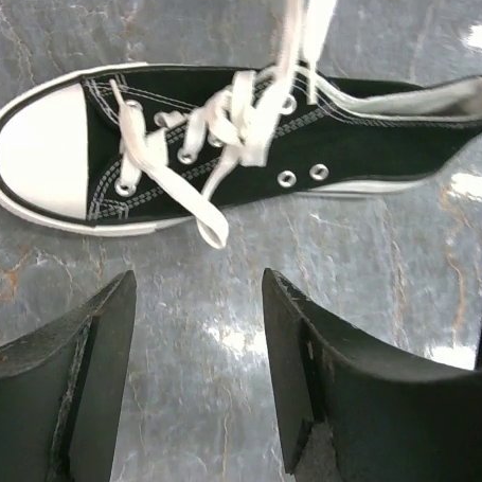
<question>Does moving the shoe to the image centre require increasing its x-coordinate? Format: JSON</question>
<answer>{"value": "yes"}</answer>
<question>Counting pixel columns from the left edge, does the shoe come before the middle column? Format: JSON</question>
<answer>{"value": "yes"}</answer>
